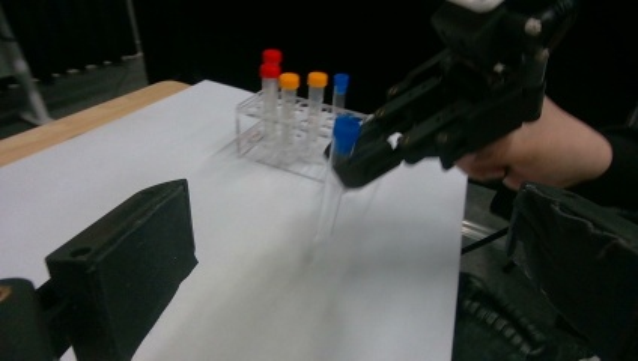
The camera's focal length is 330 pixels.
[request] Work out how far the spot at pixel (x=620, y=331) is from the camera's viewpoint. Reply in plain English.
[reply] The camera is separated from the spot at pixel (x=620, y=331) by 59 millimetres.
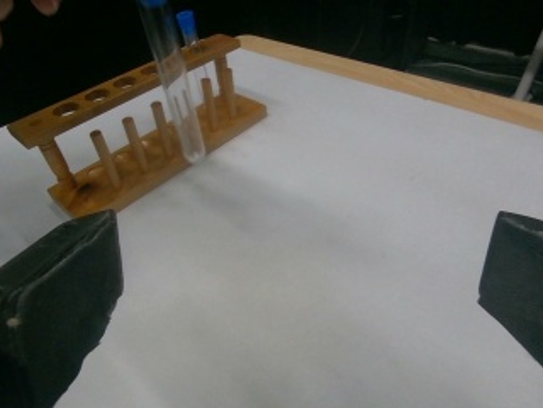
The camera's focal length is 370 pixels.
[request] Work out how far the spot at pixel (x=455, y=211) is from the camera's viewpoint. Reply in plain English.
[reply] The camera is separated from the spot at pixel (x=455, y=211) by 313 millimetres.
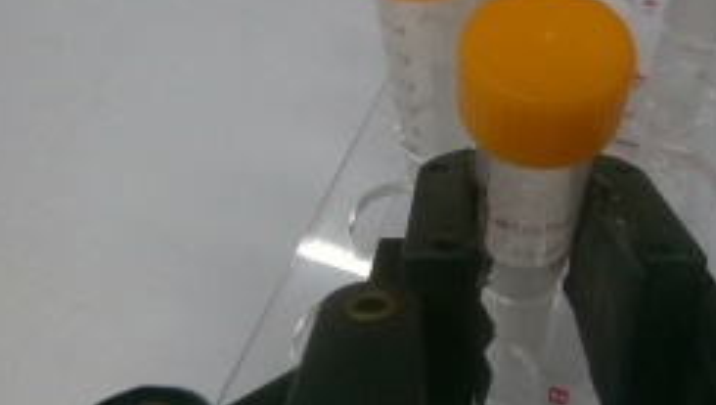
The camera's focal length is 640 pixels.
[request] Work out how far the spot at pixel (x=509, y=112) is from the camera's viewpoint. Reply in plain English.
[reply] The camera is separated from the spot at pixel (x=509, y=112) by 56 millimetres.
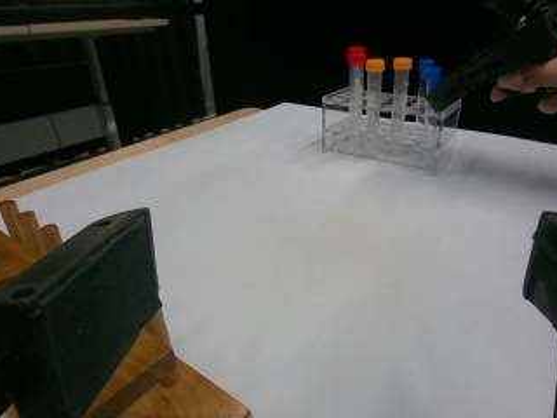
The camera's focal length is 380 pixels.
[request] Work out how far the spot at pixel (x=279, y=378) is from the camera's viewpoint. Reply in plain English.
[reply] The camera is separated from the spot at pixel (x=279, y=378) by 208 millimetres.
